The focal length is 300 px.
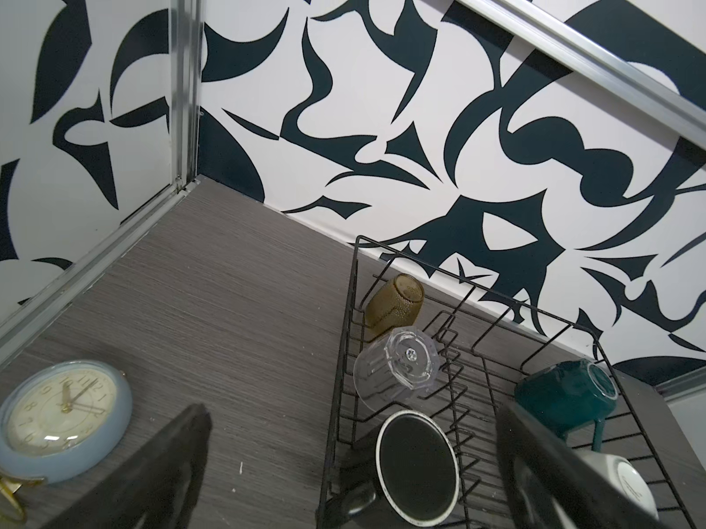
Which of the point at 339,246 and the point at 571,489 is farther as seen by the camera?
the point at 339,246

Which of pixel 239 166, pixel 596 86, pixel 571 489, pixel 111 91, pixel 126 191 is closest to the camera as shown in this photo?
pixel 571 489

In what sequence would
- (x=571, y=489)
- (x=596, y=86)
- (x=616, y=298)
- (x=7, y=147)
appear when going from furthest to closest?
(x=616, y=298), (x=596, y=86), (x=7, y=147), (x=571, y=489)

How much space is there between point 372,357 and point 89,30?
0.456 meters

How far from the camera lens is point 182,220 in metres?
0.469

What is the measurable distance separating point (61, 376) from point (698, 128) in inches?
30.30

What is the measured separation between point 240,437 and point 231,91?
18.70 inches

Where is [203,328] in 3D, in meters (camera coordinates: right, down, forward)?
(-0.193, 0.077, 0.382)

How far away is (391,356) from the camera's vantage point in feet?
1.090

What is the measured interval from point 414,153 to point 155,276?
0.429 metres

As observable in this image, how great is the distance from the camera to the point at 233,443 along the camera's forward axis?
0.323 m

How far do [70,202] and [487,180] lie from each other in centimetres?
61.2

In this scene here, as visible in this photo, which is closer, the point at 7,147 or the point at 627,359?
the point at 7,147

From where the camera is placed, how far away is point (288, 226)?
0.556 meters

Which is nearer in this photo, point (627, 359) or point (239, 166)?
point (239, 166)

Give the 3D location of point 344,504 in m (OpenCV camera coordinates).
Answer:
(-0.007, 0.181, 0.247)

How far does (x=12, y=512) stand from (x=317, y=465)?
25.3cm

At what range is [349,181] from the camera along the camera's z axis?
1.795 feet

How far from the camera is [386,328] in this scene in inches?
17.18

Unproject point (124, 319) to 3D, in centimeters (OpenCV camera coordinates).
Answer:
(-27.2, 6.1, 35.1)

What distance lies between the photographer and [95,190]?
39.9cm

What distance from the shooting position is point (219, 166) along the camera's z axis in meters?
0.567

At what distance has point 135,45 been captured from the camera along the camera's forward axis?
1.196ft
